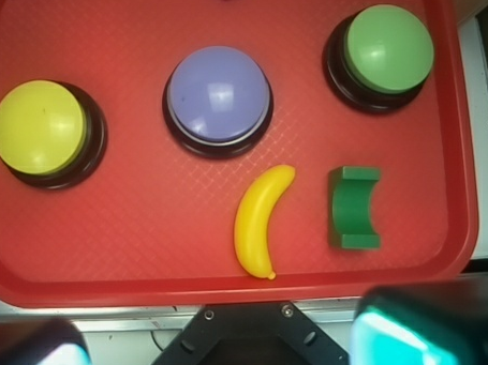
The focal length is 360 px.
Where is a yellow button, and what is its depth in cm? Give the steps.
Pixel: (39, 127)
Endpoints: (39, 80), (39, 173)
Size in the image = 173 - 80 = 93 px
Physical size ≈ 6.9 cm
Distance from the camera = focal length · physical size / size in the image = 360 · 6.9 / 93 = 26.7 cm
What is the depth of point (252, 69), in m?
0.257
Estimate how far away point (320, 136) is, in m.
0.292
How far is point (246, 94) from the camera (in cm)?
25.5
